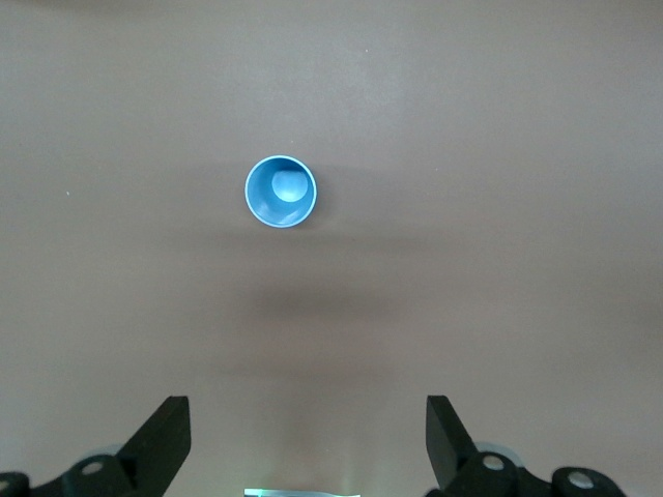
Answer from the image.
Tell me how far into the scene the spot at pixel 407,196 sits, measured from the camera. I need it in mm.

558

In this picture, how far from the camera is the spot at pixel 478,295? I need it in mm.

599

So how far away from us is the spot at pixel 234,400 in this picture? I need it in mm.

647

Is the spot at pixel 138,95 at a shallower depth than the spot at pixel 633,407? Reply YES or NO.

YES

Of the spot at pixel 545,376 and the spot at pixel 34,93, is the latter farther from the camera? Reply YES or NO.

NO

